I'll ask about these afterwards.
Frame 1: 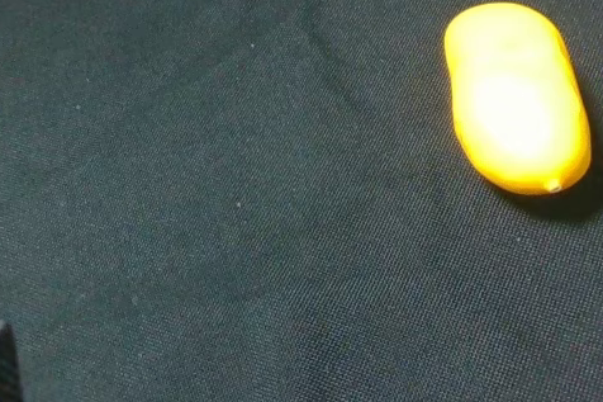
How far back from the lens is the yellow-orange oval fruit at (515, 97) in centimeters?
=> 36.4
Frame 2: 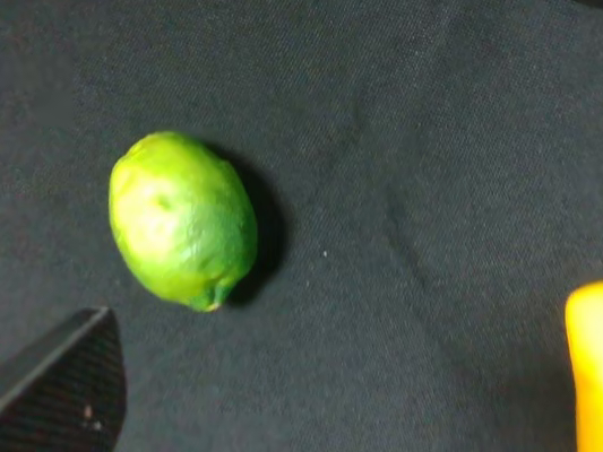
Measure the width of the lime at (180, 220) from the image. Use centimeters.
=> 7.7
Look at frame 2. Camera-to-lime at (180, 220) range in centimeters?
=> 29.7
